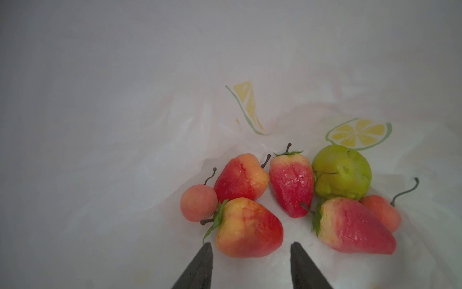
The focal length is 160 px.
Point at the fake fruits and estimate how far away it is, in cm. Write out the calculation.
Location: (292, 185)
Opposite edges: (272, 186), (313, 174)
Apparent size = √((313 − 272)² + (186 − 174)²) = 43 px
Physical size ≈ 5.2 cm
Distance = focal length × physical size ÷ apparent size = 160 × 5.2 ÷ 43 = 19.3 cm
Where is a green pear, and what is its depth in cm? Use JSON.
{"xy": [341, 173], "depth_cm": 18.8}
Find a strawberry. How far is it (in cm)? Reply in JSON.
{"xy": [249, 227], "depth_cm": 16.1}
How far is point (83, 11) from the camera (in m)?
0.30
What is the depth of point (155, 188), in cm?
23.6
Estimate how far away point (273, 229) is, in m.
0.17
